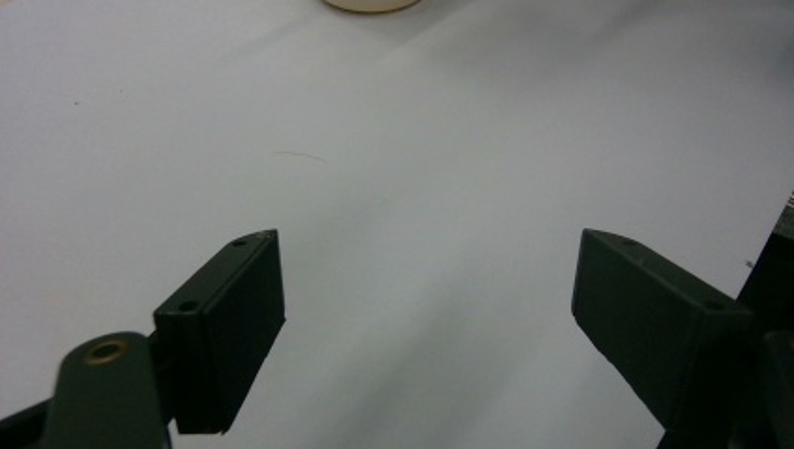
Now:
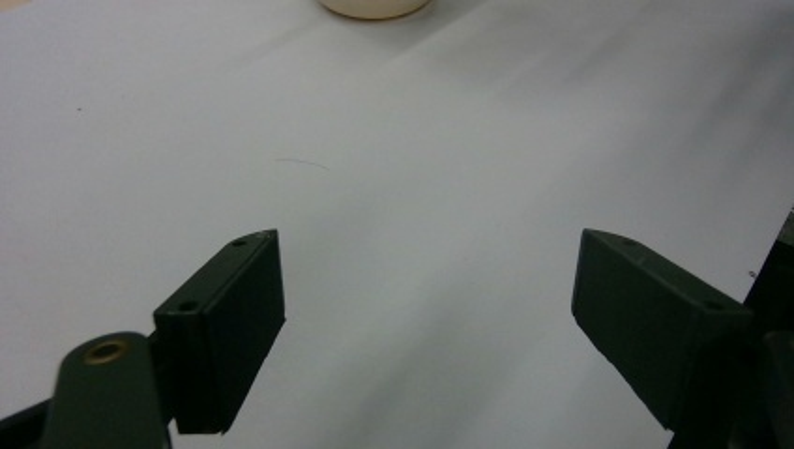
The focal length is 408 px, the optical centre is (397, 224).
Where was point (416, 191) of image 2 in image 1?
[413, 185]
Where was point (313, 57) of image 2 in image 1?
[311, 51]
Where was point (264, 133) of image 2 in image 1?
[262, 128]
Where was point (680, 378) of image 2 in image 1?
on the gripper
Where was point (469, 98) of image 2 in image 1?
[466, 92]
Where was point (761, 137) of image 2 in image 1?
[758, 130]
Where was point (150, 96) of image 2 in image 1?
[147, 91]
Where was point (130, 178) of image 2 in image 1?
[127, 173]
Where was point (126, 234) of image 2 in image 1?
[124, 229]
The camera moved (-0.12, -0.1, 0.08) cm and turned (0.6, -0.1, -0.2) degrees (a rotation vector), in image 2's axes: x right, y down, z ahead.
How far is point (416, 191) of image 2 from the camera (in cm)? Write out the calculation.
Match in image 1: (413, 185)
Lens distortion: small
With the camera's turn undone = (413, 185) rotated by (-0.6, 0.1, 0.2) degrees = (414, 189)
Disparity in x = 414 - 416 = -2 px, too small to triangulate
Estimated depth ≈ 22.0 cm
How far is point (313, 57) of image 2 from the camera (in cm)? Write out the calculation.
Match in image 1: (311, 51)
Lens distortion: small
With the camera's turn undone = (311, 51) rotated by (-0.6, 0.1, 0.2) degrees = (313, 56)
Disparity in y = 56 - 57 = -1 px, too small to triangulate
Estimated depth ≈ 29.5 cm
